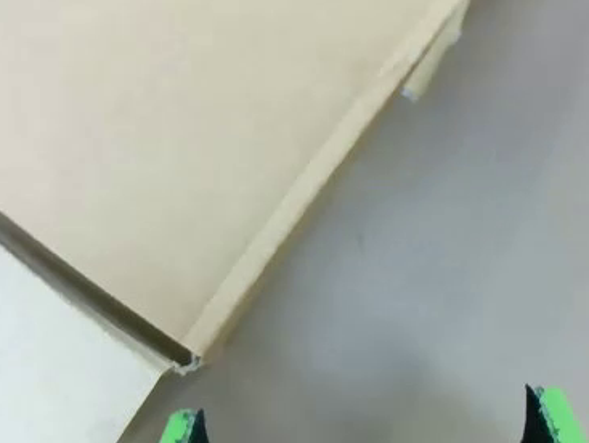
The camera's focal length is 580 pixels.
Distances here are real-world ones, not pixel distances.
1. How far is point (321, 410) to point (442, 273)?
It comes to 8.0 cm.
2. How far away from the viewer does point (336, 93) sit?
Its depth is about 15.1 cm.
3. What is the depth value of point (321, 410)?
Close to 23.9 cm.
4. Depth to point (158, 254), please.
Depth: 13.9 cm.
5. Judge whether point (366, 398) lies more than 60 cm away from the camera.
no
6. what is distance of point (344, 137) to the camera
Point (344, 137) sits about 15.0 cm away.
